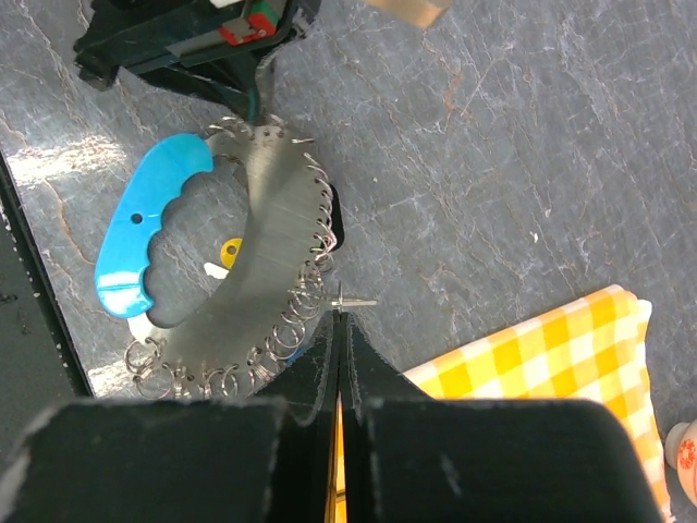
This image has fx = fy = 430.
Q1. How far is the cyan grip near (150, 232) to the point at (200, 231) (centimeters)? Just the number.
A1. 3.0

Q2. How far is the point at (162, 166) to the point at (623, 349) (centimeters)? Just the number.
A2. 41.7

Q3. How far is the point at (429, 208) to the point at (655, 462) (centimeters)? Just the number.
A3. 34.6

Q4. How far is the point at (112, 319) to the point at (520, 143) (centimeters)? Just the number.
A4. 33.3

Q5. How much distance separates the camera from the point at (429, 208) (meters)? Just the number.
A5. 0.328

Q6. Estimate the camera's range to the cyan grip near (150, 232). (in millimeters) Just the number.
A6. 258

